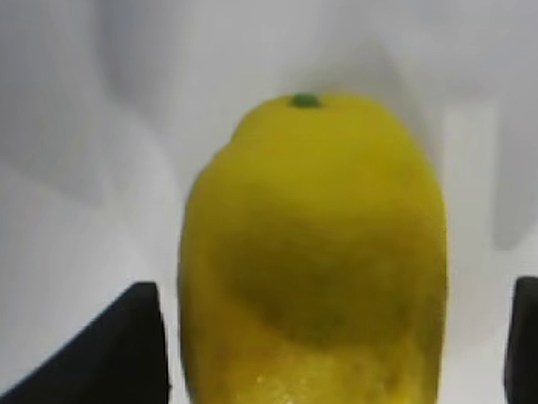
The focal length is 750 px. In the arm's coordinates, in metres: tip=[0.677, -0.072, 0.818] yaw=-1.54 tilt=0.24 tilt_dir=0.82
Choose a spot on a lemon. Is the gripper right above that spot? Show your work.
Lemon: pixel (312, 302)
Going straight down, the gripper lands at: (330, 332)
Offset right in the picture: about -0.002 m
Offset up in the picture: about 0.008 m
Picture right, in the arm's axes = (cos(yaw), sin(yaw)) = (cos(-1.54), sin(-1.54)) = (0.031, -1.000)
Picture up, in the arm's axes = (-sin(yaw), cos(yaw)) = (1.000, 0.031)
Move = offset right * picture right + offset up * picture up = -0.002 * (0.031, -1.000) + 0.008 * (1.000, 0.031) = (0.008, 0.002) m
Target = tip + move = (0.677, -0.072) + (0.008, 0.002) = (0.685, -0.070) m
Length of the move = sqrt(0.008^2 + 0.002^2) = 0.008 m
Lined up (within 0.02 m)? 0.008 < 0.02, so yes
